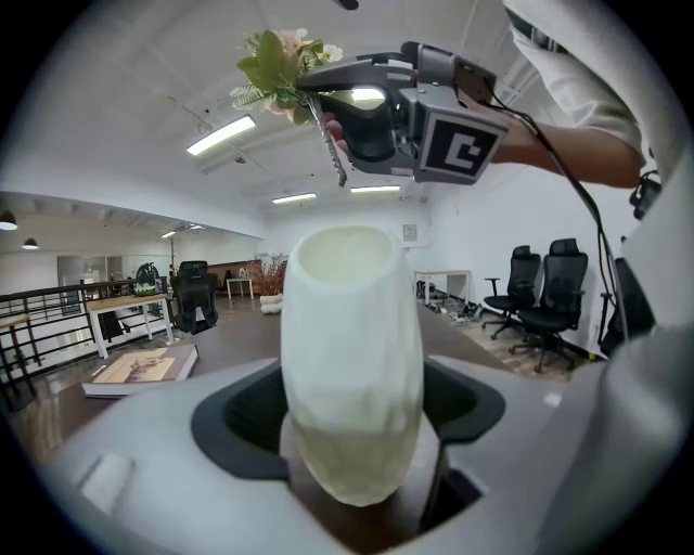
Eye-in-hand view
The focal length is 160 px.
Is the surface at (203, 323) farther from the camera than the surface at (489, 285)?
no
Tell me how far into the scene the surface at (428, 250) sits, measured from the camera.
494 centimeters
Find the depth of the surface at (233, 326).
50 centimeters
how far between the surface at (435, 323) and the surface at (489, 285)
276 centimeters
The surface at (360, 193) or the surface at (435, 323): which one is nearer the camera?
the surface at (435, 323)
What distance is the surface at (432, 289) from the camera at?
381 centimeters
